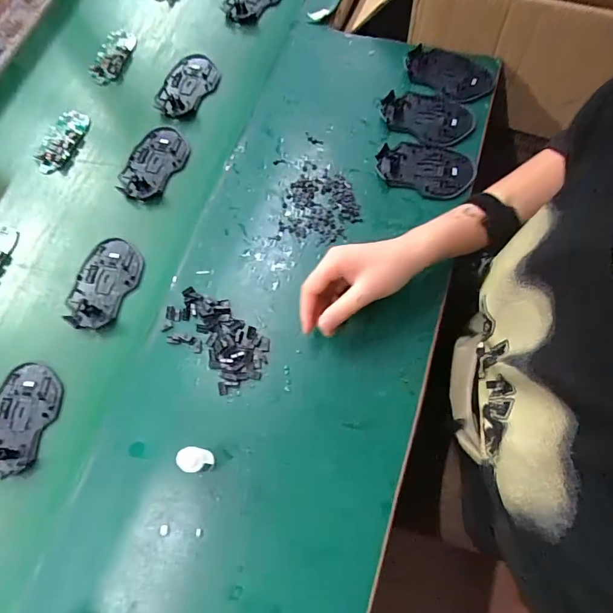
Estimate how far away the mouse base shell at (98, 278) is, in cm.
51.8
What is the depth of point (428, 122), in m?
0.562
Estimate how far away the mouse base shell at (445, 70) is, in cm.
58.8
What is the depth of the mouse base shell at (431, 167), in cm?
53.9
